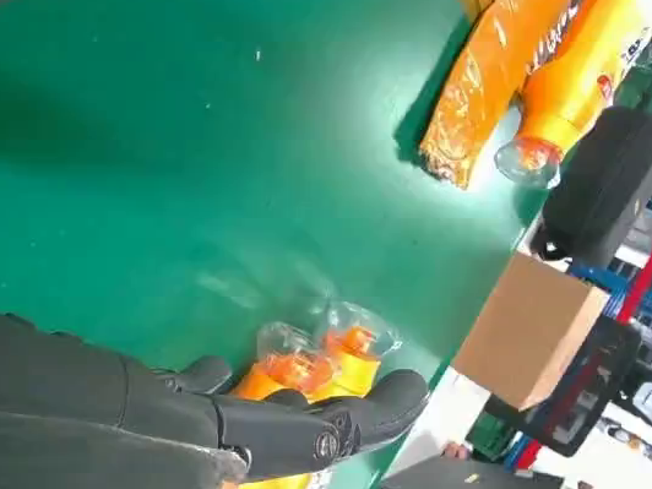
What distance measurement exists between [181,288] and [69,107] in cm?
12.0

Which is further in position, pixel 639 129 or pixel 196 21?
pixel 639 129

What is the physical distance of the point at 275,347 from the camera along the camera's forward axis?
352 mm

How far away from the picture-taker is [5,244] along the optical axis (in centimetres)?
19.5

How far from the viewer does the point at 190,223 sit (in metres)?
0.270

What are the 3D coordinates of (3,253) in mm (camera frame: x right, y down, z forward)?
(-125, 3, 196)

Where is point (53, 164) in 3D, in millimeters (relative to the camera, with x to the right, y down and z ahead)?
(-105, -31, 198)

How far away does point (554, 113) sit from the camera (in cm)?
48.1

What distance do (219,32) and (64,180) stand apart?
0.308 ft

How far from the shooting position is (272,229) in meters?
0.331

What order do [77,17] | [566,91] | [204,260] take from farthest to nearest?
[566,91], [204,260], [77,17]

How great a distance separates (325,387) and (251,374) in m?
0.051

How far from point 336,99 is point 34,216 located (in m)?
0.189

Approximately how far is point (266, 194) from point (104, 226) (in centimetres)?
10.5

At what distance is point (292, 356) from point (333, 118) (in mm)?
153

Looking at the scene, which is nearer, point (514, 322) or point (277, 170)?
point (277, 170)

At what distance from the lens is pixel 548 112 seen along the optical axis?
0.484m

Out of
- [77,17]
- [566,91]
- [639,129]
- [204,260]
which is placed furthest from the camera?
[639,129]

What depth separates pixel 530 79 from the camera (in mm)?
505

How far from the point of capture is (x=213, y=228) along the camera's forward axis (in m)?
0.285

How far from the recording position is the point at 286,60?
0.903 ft

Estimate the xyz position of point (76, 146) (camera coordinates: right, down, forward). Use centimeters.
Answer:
(-9.8, -3.8, 20.2)

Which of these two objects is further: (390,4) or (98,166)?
(390,4)
